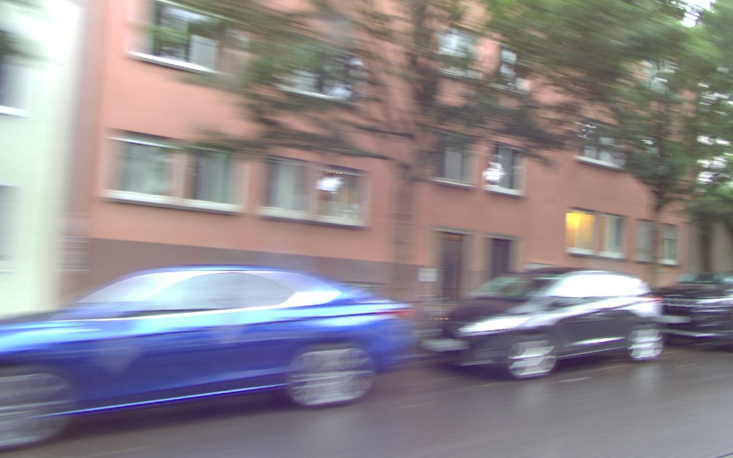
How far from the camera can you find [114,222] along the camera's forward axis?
1021cm

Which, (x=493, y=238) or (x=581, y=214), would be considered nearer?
(x=493, y=238)

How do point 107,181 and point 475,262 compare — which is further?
point 475,262

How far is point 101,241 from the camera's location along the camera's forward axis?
1010 cm

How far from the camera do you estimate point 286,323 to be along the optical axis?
495 centimetres

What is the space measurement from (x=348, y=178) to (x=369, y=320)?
1143 cm

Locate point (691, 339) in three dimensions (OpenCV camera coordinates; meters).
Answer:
(6.21, 2.03, 9.34)

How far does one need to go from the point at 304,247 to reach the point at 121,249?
3931mm

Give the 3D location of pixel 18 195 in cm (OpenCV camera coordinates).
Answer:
(-652, -60, 942)

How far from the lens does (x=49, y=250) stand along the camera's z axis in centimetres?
970

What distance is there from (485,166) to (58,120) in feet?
34.6

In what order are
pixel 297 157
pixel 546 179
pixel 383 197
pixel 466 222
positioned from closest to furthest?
pixel 297 157, pixel 383 197, pixel 466 222, pixel 546 179

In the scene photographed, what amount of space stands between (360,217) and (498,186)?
183 inches

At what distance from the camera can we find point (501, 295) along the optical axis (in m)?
7.18

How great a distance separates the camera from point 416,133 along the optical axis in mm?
8595

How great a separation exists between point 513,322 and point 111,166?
8577 mm

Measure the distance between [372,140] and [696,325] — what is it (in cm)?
805

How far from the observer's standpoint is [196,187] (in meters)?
15.6

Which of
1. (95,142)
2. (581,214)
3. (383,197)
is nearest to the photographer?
(95,142)

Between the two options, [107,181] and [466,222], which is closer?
[107,181]

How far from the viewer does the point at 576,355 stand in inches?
307

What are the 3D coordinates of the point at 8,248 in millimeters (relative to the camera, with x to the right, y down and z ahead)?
(-6653, 349, 9296)

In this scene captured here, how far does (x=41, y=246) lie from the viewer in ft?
31.3
